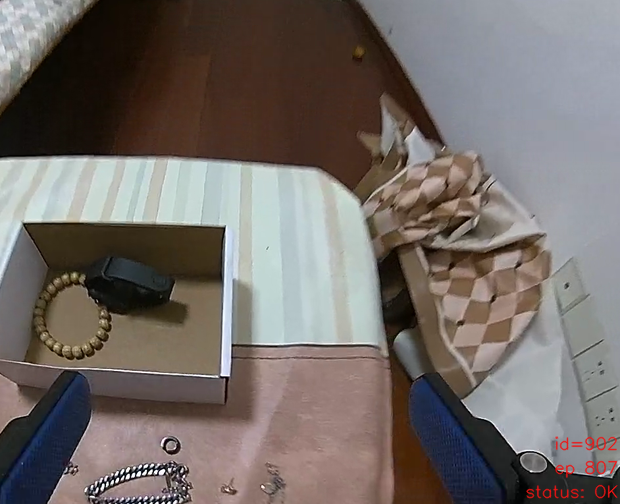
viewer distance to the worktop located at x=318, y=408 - 0.307 m
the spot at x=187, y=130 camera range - 1.144 m
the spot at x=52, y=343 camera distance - 0.282 m
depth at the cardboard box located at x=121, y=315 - 0.316 m
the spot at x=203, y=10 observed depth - 1.708 m
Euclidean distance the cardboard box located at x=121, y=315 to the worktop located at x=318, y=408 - 0.182 m
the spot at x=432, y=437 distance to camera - 0.094 m
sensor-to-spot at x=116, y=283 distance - 0.296 m
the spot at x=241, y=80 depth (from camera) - 1.352 m
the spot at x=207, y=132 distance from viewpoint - 1.152 m
